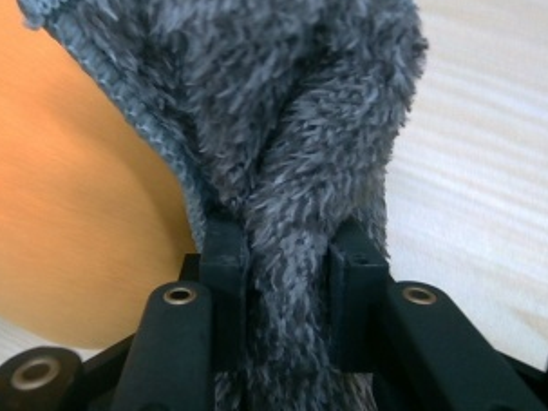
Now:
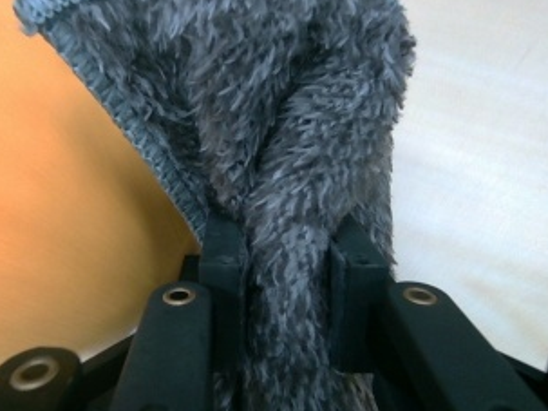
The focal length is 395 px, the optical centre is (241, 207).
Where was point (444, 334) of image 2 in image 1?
on the gripper
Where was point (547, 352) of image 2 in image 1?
out of view
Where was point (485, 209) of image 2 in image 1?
[540, 236]
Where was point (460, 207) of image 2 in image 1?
[514, 233]
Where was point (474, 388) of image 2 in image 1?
on the gripper
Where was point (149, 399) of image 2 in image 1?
on the gripper
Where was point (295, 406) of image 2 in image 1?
moved
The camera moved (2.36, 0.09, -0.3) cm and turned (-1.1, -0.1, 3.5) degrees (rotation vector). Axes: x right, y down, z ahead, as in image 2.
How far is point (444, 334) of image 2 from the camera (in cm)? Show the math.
In image 1: it moves with the camera, so can't triangulate
Depth by eye ≈ 5.9 cm
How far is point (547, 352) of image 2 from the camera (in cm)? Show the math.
In image 1: out of view, so can't triangulate
Depth by eye ≈ 15.2 cm
